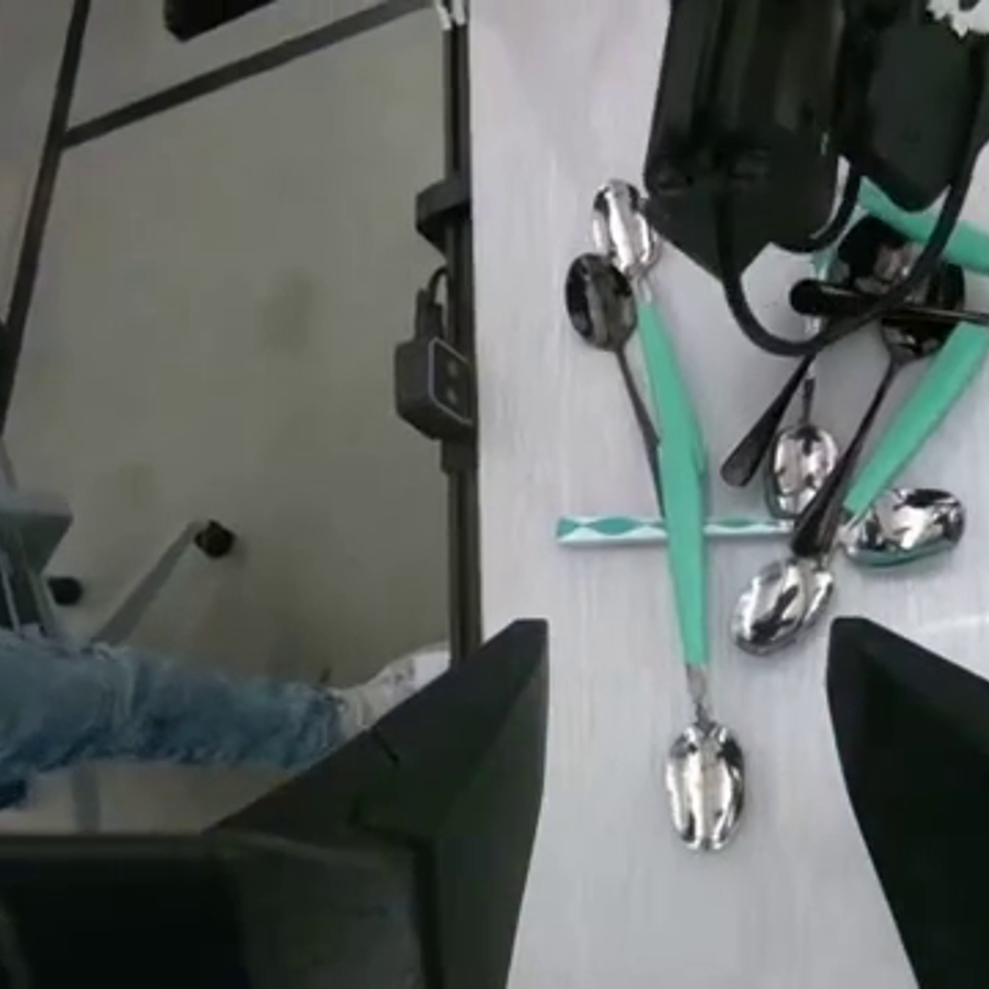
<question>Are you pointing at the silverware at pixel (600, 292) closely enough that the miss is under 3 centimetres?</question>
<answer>yes</answer>
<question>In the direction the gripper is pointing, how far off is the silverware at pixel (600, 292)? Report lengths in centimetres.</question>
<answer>41.8</answer>
